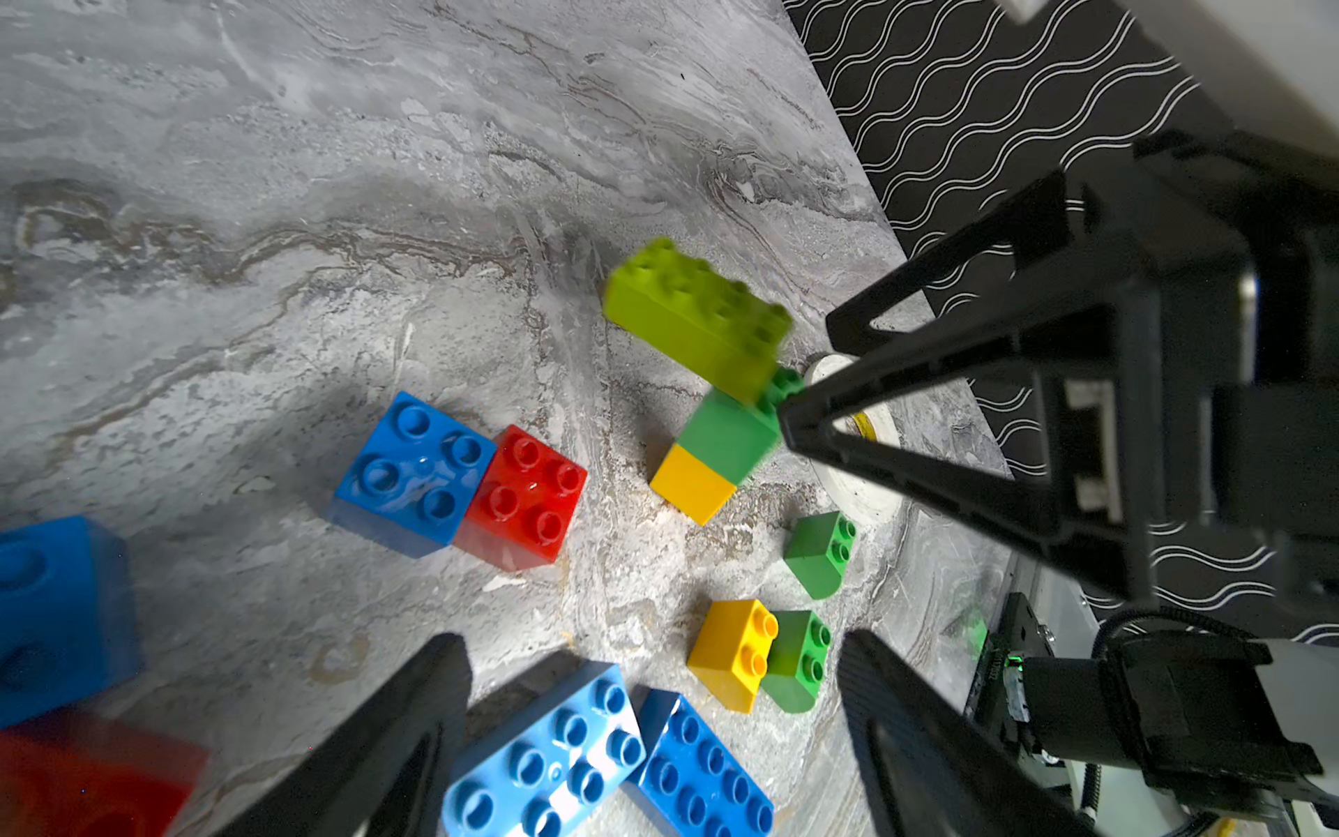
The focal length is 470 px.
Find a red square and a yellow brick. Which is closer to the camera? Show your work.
Red square: at (518, 518), depth ≈ 14.5 cm
Yellow brick: at (727, 660), depth ≈ 19.4 cm
Compare the depths: 14.5 < 19.4
Answer: red square
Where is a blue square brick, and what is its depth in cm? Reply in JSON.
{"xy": [415, 475], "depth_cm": 13.0}
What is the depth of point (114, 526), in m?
0.119
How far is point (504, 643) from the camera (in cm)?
16.7
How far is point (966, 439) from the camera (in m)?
0.516
